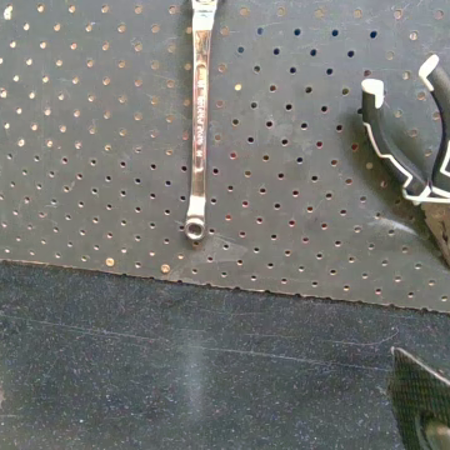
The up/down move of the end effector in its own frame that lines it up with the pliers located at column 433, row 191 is 3.4 centimetres down.
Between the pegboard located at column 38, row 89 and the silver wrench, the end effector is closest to the silver wrench.
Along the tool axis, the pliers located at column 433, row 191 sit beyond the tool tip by 21.4 centimetres.
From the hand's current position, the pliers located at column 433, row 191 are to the right.
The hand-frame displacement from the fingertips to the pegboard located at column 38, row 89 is 13.9 centimetres to the left, 2.6 centimetres up and 27.1 centimetres forward.
